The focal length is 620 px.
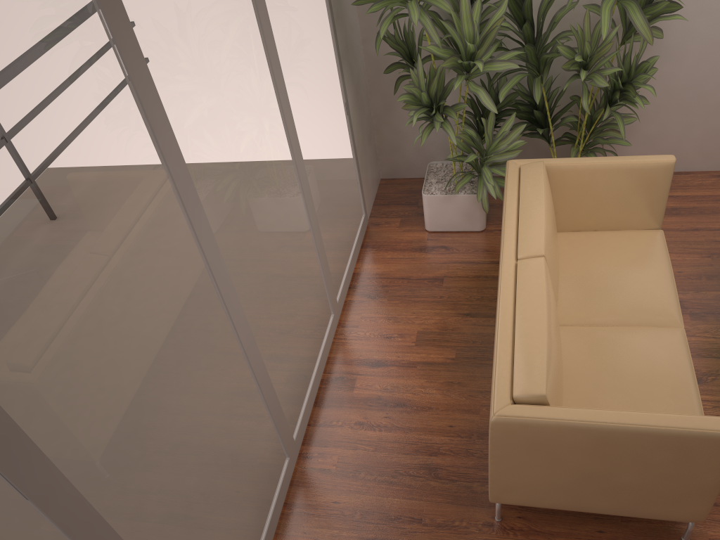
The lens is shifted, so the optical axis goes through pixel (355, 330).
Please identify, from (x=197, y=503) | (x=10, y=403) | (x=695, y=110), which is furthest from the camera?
(x=695, y=110)

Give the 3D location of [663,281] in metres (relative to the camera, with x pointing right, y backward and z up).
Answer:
(1.56, -3.14, 0.25)

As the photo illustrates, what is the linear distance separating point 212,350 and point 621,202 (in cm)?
241

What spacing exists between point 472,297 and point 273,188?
5.27 feet

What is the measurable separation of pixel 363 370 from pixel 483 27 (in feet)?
7.18

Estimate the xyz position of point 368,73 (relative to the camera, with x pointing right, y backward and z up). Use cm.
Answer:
(9, -438, 181)

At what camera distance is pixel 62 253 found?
4.95 ft

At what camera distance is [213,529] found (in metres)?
2.34

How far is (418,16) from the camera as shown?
3207 mm

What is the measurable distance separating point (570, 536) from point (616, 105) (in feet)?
8.05

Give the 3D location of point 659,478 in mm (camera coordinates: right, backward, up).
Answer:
(1148, -2341, -559)

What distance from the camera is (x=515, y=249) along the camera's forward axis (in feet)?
9.57

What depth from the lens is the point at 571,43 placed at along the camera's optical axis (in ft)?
13.0

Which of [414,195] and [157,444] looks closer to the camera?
[157,444]

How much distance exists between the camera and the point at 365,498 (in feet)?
9.92

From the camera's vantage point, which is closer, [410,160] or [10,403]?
[10,403]

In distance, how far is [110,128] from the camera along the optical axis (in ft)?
5.47

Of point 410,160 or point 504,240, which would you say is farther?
point 410,160

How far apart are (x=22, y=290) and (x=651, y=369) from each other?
2503 millimetres

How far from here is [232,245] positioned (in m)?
2.41

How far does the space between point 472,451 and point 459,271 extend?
4.54 feet

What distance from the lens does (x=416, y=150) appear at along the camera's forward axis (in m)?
4.74

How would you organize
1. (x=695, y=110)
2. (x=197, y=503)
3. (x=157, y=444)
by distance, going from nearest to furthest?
(x=157, y=444) → (x=197, y=503) → (x=695, y=110)
